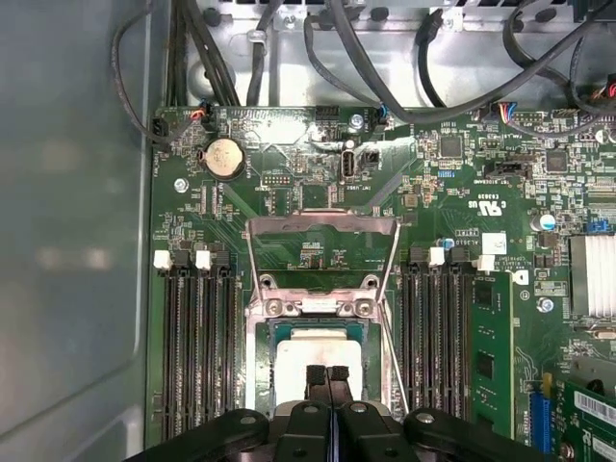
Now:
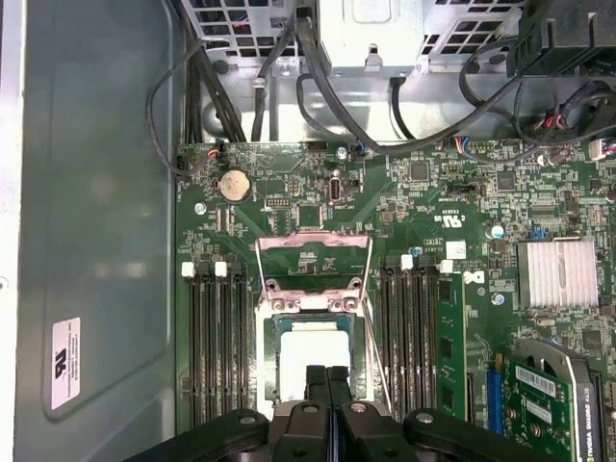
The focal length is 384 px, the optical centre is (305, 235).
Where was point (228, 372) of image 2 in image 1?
[210, 389]
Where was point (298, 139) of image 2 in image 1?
[304, 104]
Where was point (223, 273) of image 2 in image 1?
[206, 265]
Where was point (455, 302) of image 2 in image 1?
[499, 308]
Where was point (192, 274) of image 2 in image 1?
[167, 266]
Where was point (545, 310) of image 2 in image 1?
[602, 320]
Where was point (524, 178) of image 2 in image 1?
[578, 158]
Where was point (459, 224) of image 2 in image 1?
[499, 212]
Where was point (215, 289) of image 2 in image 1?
[196, 285]
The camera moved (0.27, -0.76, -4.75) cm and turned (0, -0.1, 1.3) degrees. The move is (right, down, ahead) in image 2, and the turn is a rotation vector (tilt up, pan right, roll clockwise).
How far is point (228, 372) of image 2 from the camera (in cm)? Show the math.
Match in image 1: (210, 389)
Lens distortion: small
Corrected for the turn = (210, 389) rotated by (0, 0.1, -1.3) degrees = (214, 391)
Shift in y = 391 - 372 = 19 px
Pixels from centre = 391 - 235 = 156 px
Depth = (focal length × move down - pixels from centre × move ahead) / shift = (384 × (-0.76) - 156 × (-4.75)) / 19 = (-291.84 - (-741)) / 19 = 449.16 / 19 = 23.6 cm
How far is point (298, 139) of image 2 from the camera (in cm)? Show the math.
Match in image 1: (304, 104)
Lens distortion: small
Corrected for the turn = (304, 104) rotated by (0, 0.1, -1.3) degrees = (302, 104)
Shift in y = 104 - 139 = -35 px
Pixels from centre = 104 - 235 = -131 px
Depth = (focal length × move down - pixels from centre × move ahead) / shift = (384 × (-0.76) - (-131) × (-4.75)) / (-35) = (-291.84 - 622.25) / (-35) = -914.09 / (-35) = 26.1 cm
